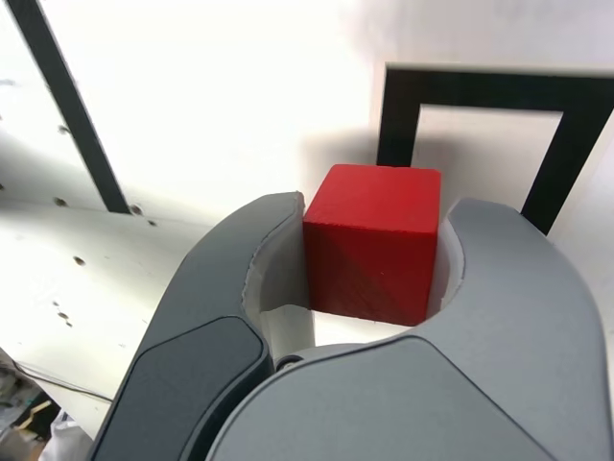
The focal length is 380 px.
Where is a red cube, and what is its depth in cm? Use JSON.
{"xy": [387, 254], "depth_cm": 10.6}
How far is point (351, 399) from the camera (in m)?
0.06
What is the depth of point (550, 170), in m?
0.18
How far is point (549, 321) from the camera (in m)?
0.06
